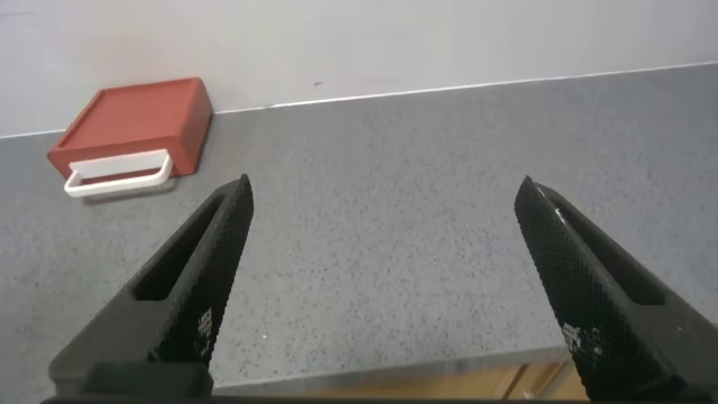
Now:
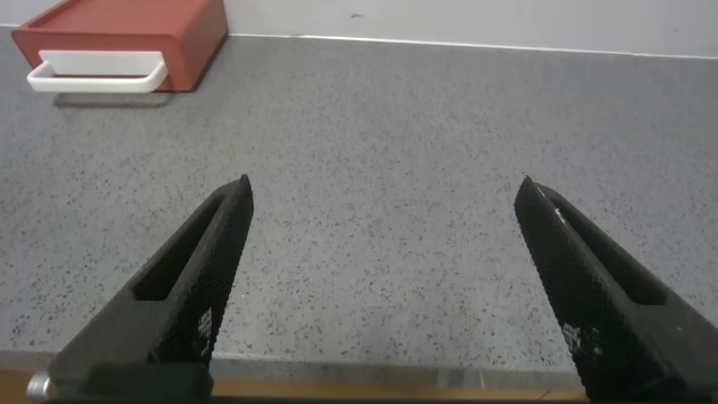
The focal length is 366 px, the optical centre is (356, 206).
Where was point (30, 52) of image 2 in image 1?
[62, 166]
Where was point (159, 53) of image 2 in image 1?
[165, 150]
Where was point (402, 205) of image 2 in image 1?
[374, 246]
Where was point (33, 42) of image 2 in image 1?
[63, 158]
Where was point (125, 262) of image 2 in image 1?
hidden
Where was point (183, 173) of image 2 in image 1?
hidden
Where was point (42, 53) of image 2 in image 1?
[71, 165]
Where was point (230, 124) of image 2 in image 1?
hidden
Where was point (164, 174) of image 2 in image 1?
hidden
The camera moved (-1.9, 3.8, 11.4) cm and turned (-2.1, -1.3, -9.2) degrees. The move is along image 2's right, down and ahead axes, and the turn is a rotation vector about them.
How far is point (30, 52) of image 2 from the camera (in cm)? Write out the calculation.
In image 1: (62, 166)
Lens distortion: small
With the camera's turn undone = (62, 166) rotated by (2.1, 1.3, 9.2) degrees = (84, 108)
Parallax in y = 108 - 52 = 56 px
Pixels from centre = 108 - 206 = -98 px
Depth = (focal length * move down - pixels from centre * move ahead) / parallax = (366 * 3.8 - (-98) * 11.4) / 56 = (1390.8 - (-1117.2)) / 56 = 2508 / 56 = 44.8 cm
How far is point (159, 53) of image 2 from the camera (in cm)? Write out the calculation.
In image 1: (165, 150)
Lens distortion: small
With the camera's turn undone = (165, 150) rotated by (2.1, 1.3, 9.2) degrees = (186, 108)
Parallax in y = 108 - 53 = 55 px
Pixels from centre = 108 - 206 = -98 px
Depth = (focal length * move down - pixels from centre * move ahead) / parallax = (366 * 3.8 - (-98) * 11.4) / 55 = (1390.8 - (-1117.2)) / 55 = 2508 / 55 = 45.6 cm
